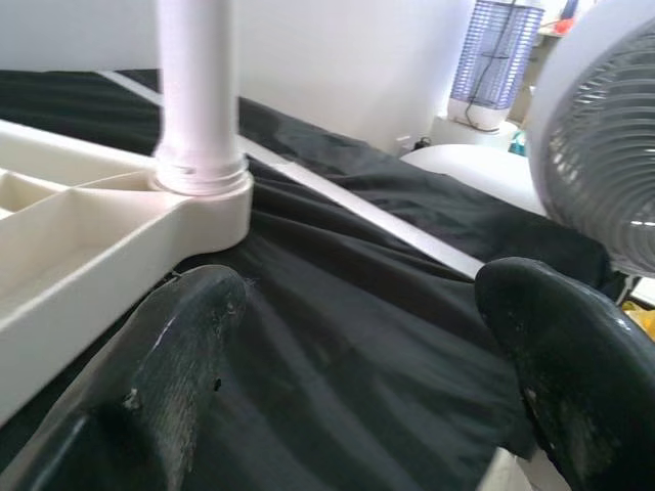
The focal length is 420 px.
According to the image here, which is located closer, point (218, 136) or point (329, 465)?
point (329, 465)

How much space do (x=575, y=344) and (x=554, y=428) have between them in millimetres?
16

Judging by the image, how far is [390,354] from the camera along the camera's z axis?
29.7 centimetres

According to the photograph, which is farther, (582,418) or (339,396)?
(339,396)

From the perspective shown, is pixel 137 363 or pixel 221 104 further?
pixel 221 104

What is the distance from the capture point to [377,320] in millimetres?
329

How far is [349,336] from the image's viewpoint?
30.9 cm

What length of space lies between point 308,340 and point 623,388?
9.85 inches

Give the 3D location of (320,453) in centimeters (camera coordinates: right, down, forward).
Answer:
(-0.3, 11.5, 22.1)

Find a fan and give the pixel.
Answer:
[604,134]

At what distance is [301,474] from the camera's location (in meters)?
0.210

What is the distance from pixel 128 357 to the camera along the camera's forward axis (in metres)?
0.062

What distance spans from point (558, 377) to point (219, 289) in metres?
0.066

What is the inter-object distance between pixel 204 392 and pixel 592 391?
6.6cm

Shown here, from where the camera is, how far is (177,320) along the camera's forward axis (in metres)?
0.070

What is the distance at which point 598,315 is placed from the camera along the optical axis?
0.222 feet

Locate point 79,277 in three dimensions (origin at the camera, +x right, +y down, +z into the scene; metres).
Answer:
(-0.142, 0.021, 0.235)

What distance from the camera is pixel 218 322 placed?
0.276 feet
